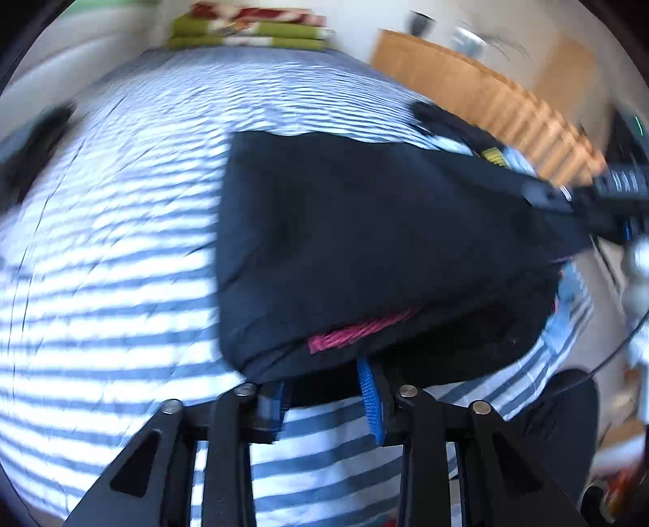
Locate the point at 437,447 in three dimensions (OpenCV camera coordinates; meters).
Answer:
(0.030, 0.044, 0.050)

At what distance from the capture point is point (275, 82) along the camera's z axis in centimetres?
36.1

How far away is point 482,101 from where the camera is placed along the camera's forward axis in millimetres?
611

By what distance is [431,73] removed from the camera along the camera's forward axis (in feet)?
2.549

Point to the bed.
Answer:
(102, 264)

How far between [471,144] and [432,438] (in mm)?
504

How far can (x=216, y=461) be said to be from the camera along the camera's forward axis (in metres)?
0.044

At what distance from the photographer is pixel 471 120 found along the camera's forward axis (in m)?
0.689

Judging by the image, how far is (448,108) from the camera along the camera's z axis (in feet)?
2.522

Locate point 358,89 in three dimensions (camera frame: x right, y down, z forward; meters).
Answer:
(0.076, -0.426, 0.450)

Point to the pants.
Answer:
(365, 243)

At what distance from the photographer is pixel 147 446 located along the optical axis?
4.4 centimetres

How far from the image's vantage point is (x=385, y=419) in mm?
66
